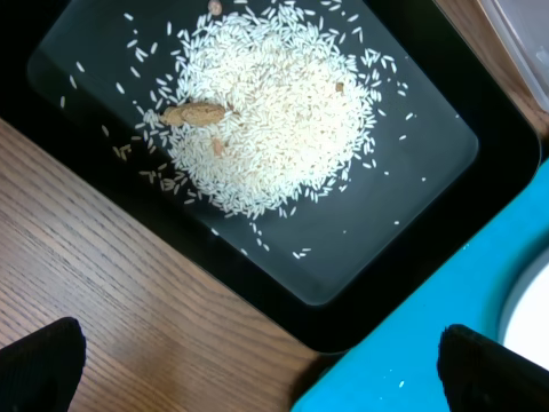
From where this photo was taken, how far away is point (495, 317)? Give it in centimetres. 30.0 centimetres
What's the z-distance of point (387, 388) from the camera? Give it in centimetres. 30.8 centimetres
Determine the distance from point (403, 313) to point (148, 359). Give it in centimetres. 19.6 centimetres
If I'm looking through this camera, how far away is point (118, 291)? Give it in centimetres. 25.3 centimetres
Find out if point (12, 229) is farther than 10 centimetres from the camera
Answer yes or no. Yes
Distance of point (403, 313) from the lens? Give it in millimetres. 287 millimetres
